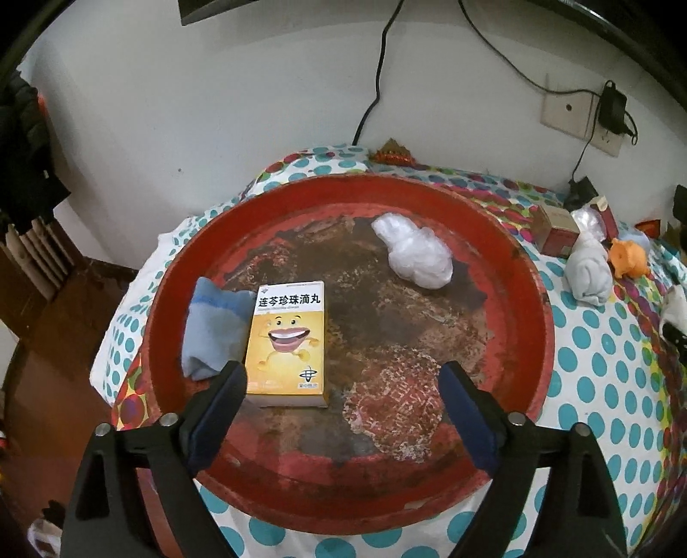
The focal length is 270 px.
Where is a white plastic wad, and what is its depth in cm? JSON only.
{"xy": [414, 253], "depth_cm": 20.0}
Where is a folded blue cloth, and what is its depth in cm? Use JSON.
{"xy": [213, 329], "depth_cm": 16.6}
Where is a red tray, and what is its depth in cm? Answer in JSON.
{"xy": [537, 301], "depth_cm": 16.1}
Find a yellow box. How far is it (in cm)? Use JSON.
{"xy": [288, 339], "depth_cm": 16.7}
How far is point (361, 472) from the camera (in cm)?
13.5
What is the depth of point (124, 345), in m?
0.327
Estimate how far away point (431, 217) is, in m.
0.280
